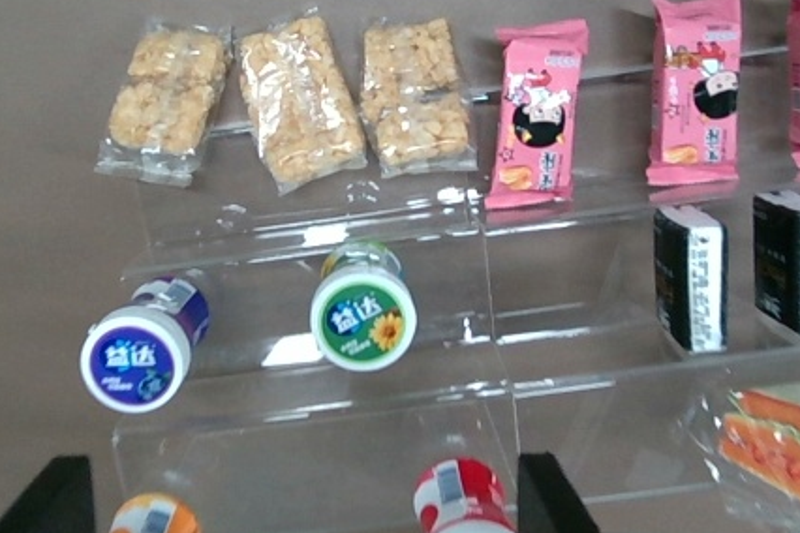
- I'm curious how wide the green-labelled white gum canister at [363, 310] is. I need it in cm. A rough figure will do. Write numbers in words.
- Five centimetres
